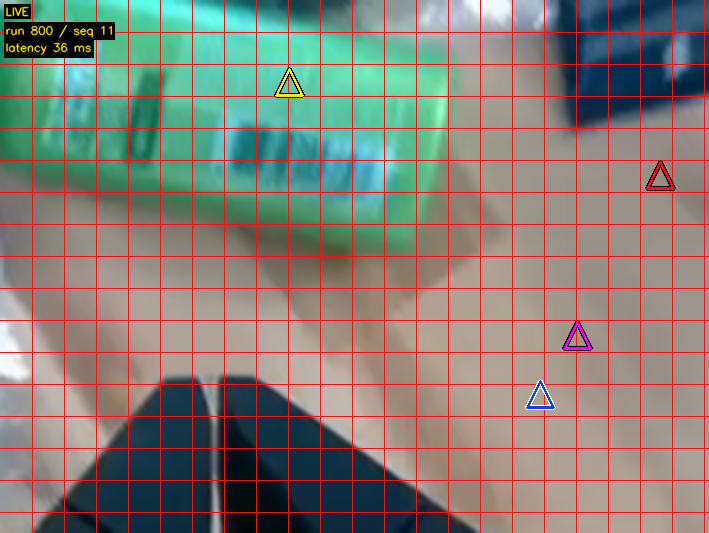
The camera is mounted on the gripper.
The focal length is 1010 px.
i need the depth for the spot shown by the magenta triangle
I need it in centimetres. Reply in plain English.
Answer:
Around 21.2 cm.
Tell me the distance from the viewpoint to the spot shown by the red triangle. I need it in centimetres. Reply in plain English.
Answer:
21.6 cm, roughly.
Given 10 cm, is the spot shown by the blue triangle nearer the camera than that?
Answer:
no
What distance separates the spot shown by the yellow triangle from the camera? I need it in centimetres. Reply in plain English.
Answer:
It's 17.9 cm away.
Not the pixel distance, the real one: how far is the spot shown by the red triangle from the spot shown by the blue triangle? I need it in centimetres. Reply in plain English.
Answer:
Straight line: 5.0 cm.
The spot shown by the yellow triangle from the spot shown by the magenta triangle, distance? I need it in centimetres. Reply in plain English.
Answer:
~7.8 cm
